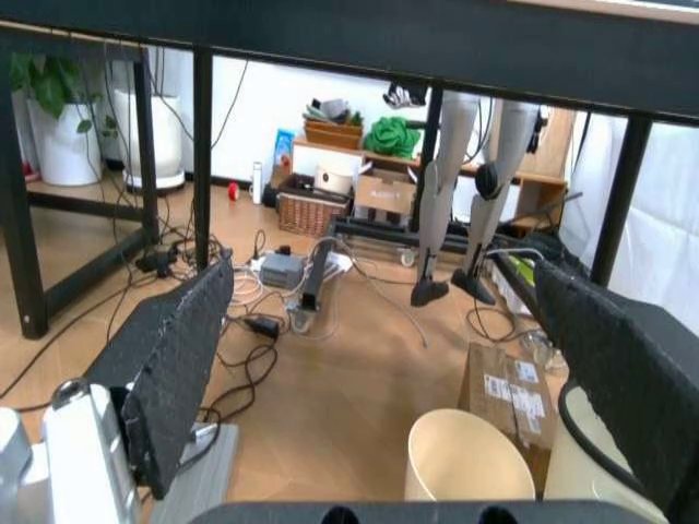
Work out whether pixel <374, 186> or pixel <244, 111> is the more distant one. pixel <244, 111>
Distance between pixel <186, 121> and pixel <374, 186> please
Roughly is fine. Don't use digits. one hundred fifty-six centimetres
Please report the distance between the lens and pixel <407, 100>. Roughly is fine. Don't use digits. one hundred twelve centimetres
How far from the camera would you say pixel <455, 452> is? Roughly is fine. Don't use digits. seventy-five centimetres
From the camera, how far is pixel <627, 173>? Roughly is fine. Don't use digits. ninety-three centimetres
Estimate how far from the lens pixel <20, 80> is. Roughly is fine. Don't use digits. two hundred ten centimetres
